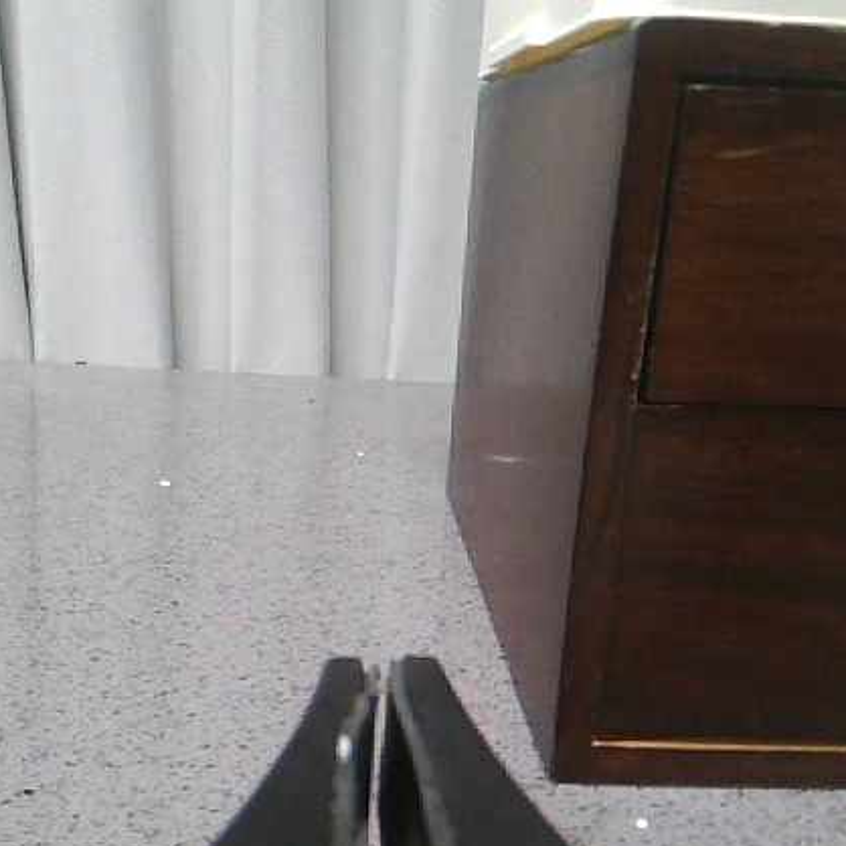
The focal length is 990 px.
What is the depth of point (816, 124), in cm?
24.6
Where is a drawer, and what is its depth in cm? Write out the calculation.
Pixel: (778, 308)
Edges: (834, 407), (845, 90)
Apparent size = sqrt((845 - 834)**2 + (407 - 90)**2) = 317 px
Physical size ~ 7.9 cm
Distance = focal length * physical size / apparent size = 990 * 7.9 / 317 = 24.7 cm
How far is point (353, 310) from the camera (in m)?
0.752
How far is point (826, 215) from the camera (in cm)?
25.2
